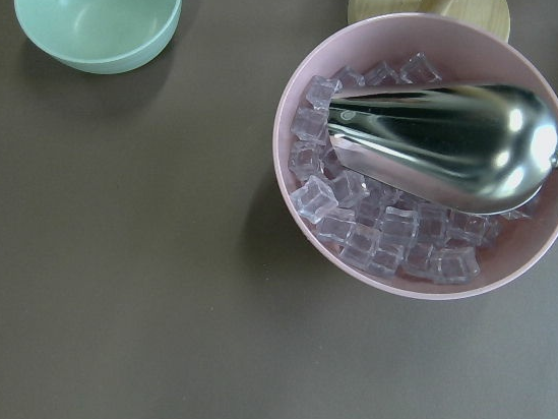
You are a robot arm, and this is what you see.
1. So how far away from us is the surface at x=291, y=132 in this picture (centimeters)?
Close to 33.7 centimeters.
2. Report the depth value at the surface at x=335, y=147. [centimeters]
Looks like 32.7 centimeters.
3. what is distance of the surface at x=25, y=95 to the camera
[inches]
Maybe 16.2 inches.
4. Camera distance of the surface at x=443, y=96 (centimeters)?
The depth is 30.5 centimeters.
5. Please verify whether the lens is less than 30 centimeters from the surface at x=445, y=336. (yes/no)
no
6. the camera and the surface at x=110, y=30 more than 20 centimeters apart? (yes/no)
yes
